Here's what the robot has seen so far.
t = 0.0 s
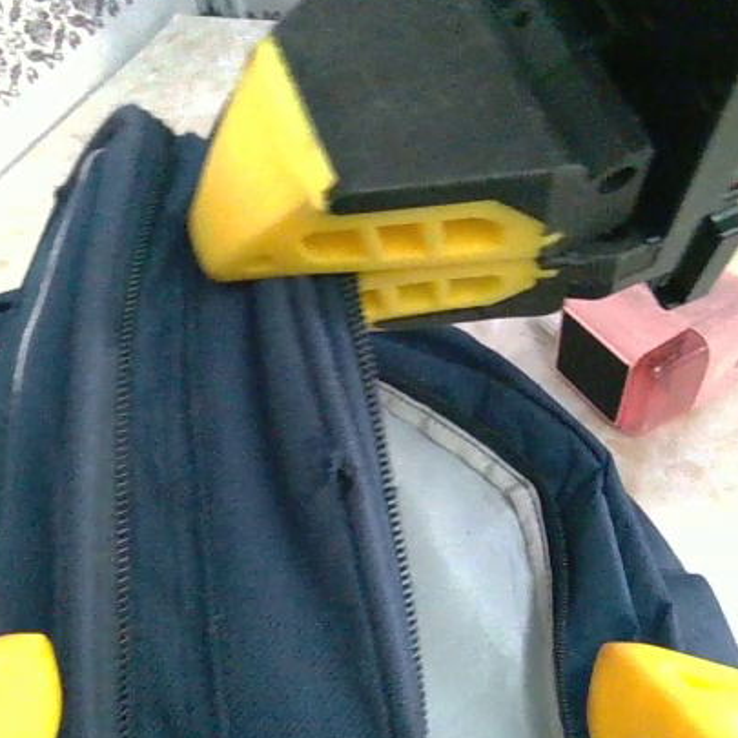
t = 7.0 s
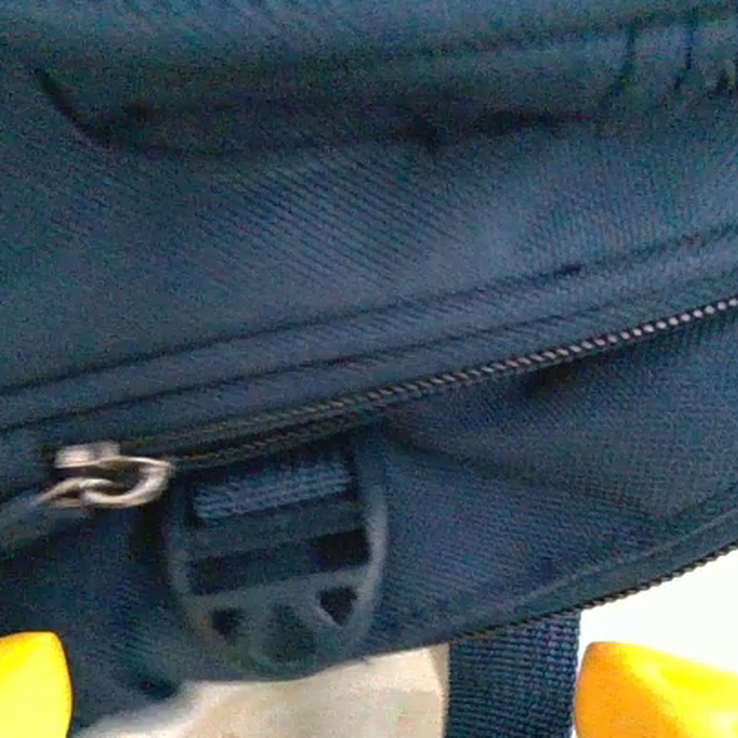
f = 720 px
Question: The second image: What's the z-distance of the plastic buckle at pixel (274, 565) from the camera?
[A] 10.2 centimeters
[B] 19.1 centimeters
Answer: [A] 10.2 centimeters

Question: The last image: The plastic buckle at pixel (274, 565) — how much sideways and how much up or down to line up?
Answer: 0.7 centimeters left, then 0.8 centimeters up

